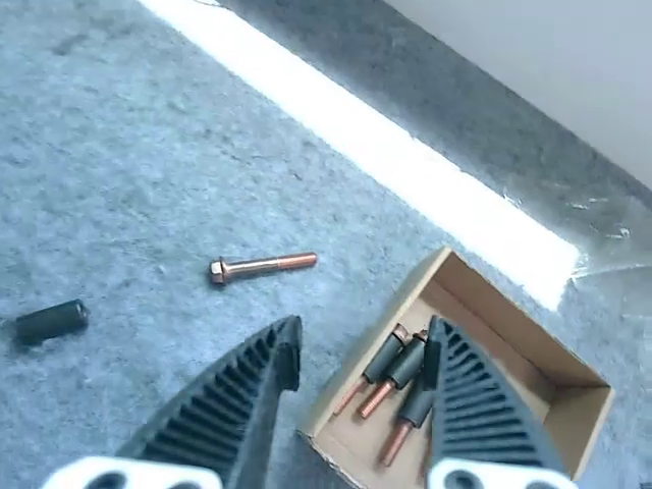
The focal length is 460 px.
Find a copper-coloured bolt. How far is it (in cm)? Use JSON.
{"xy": [222, 272], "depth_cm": 30.6}
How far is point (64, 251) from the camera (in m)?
0.298
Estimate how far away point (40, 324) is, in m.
0.269
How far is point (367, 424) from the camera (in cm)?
31.2
